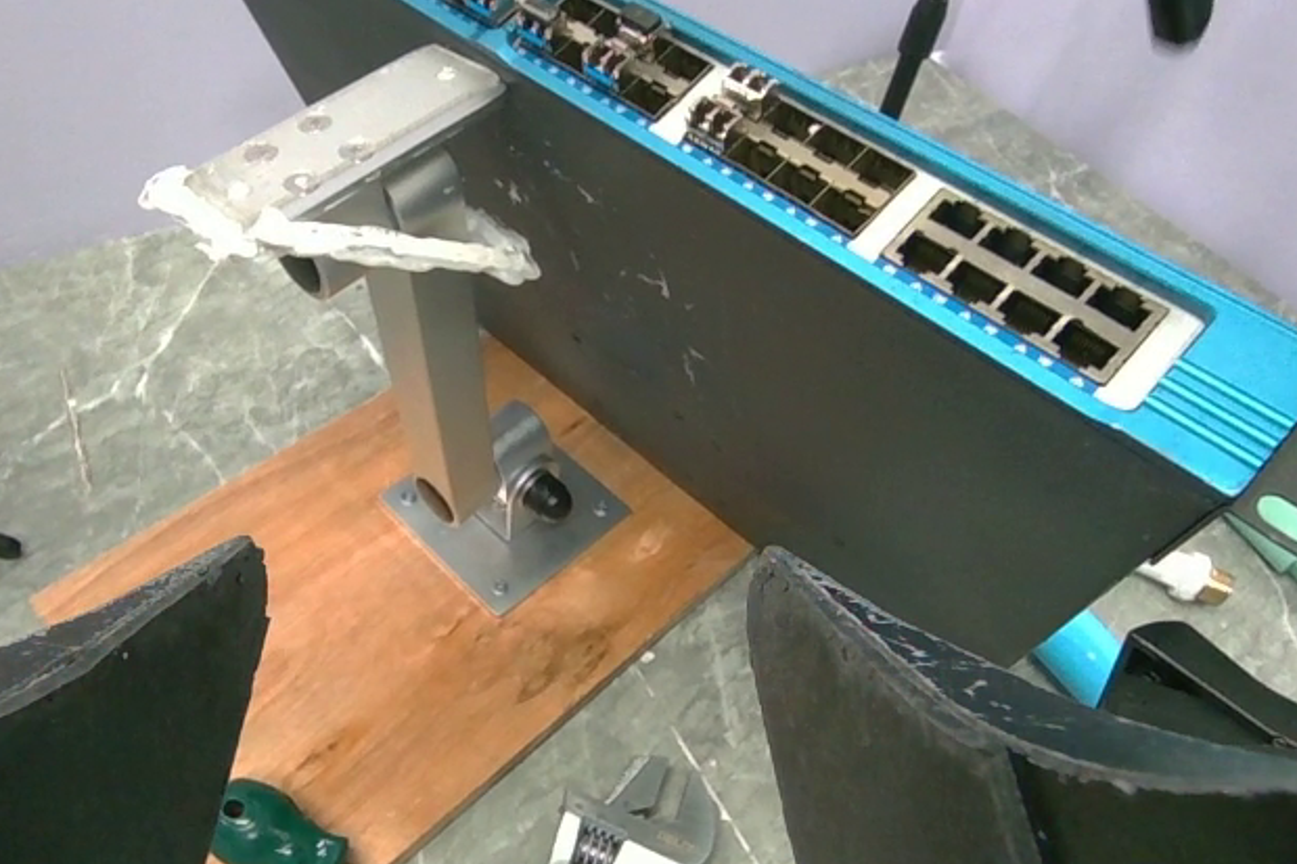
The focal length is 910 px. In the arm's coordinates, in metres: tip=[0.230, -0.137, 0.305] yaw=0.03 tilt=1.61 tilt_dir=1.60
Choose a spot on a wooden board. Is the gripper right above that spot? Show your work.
Wooden board: pixel (413, 689)
Spot straight below the gripper: below the picture
Offset right in the picture ≈ -0.040 m
Offset up in the picture ≈ 0.113 m
Picture right, in the arm's axes = (cos(yaw), sin(yaw)) = (cos(0.03), sin(0.03)) = (1.000, 0.030)
Picture up, in the arm's axes = (-sin(yaw), cos(yaw)) = (-0.030, 1.000)
Move = offset right × picture right + offset up × picture up = -0.040 × (1.000, 0.030) + 0.113 × (-0.030, 1.000) = (-0.043, 0.112) m
New position = tip + move = (0.230, -0.137) + (-0.043, 0.112) = (0.187, -0.025) m
Length of the move = √((-0.043)² + 0.112²) = 0.120 m
Lined up (within 0.02 m)? 0.120 ≥ 0.02, so no
